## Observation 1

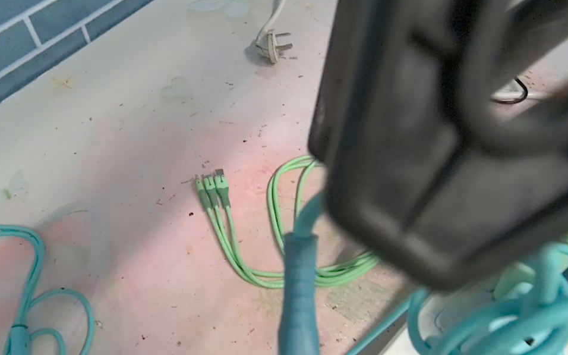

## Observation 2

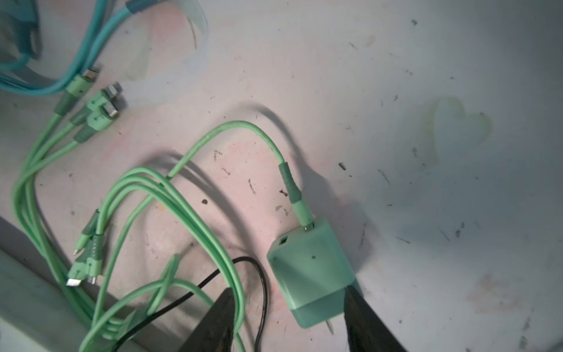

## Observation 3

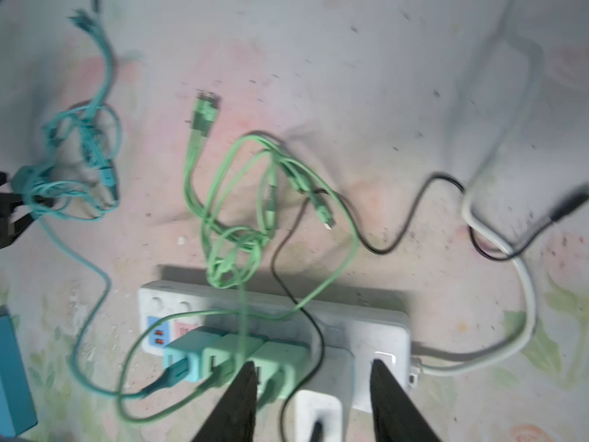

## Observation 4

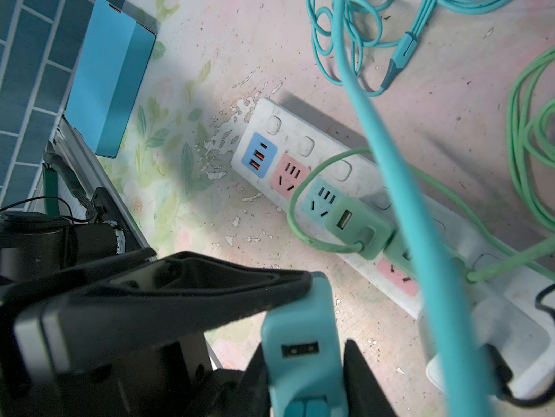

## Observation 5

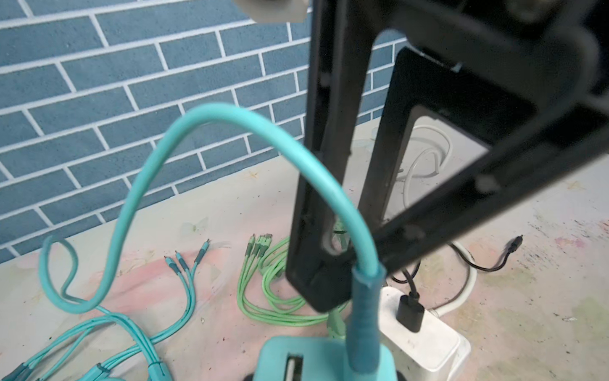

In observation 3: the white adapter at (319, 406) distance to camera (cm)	16.0
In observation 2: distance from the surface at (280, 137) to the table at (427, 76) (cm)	9.2
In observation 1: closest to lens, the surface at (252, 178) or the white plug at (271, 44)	surface at (252, 178)
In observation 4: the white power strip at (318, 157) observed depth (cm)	21.2
